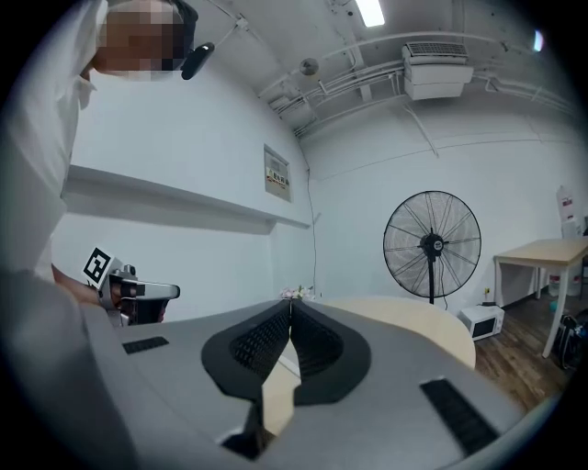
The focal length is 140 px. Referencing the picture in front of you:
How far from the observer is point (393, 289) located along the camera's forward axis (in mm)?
1366

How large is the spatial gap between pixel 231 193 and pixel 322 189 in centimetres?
139.7

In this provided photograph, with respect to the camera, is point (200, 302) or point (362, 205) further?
point (362, 205)

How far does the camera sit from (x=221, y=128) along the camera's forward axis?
83.0cm

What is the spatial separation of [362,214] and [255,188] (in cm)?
129.4

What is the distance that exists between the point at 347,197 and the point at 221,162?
4.941 feet

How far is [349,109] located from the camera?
160.8cm

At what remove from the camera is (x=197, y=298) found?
0.69m

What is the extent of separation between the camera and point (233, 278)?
0.94 m

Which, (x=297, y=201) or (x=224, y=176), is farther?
(x=297, y=201)

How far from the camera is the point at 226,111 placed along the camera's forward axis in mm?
870

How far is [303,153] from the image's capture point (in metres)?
2.12

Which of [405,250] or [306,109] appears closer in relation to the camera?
[405,250]

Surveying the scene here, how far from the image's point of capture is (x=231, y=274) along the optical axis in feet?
3.06

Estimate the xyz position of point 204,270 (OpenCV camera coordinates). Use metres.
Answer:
(-0.565, 0.235, 0.771)

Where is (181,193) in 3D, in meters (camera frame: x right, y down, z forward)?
(-0.604, -0.214, 0.609)

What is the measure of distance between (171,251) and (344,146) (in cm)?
228.2

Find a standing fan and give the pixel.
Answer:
[432,243]
